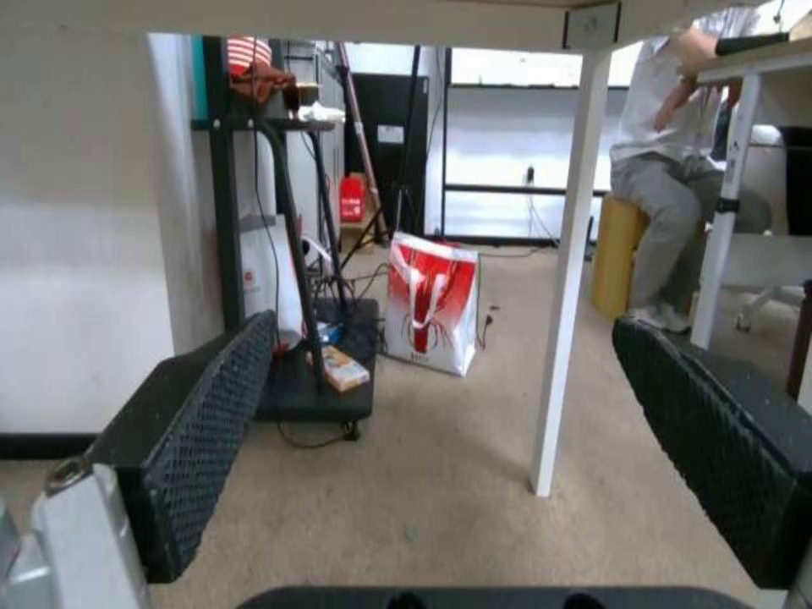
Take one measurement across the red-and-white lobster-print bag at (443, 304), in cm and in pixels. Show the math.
Actual size ≈ 28.8 cm
Edges: (387, 301), (476, 307)
Size in pixels = √((476 − 387)² + (307 − 301)²) = 89 px
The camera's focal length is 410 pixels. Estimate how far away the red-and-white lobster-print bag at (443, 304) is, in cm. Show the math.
Depth = focal length × actual size / size in pixels = 410 × 28.8 / 89 = 132.7 cm
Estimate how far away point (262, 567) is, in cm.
70.3
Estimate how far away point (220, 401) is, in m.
0.084
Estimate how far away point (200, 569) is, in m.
0.690
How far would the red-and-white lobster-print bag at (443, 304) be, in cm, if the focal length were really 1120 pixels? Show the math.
Depth = focal length × actual size / size in pixels = 1120 × 28.8 / 89 = 362.4 cm
